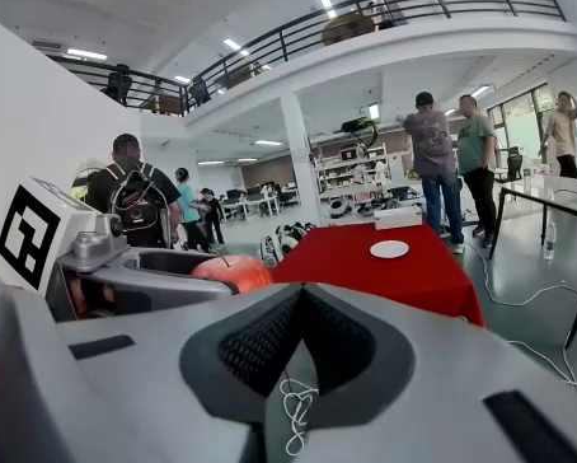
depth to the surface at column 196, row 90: 337 cm.
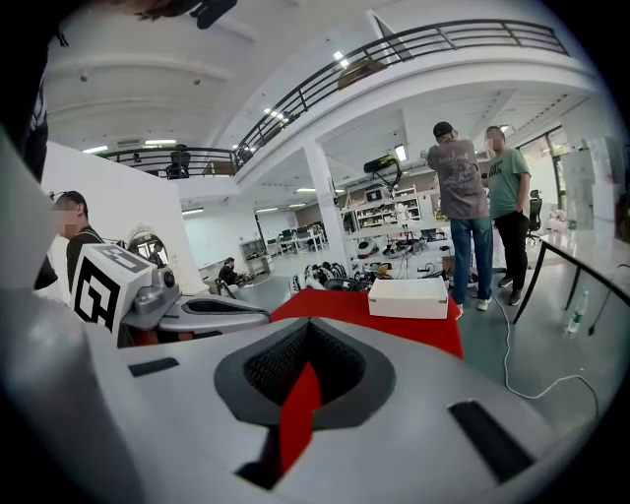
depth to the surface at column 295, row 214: 631 cm.
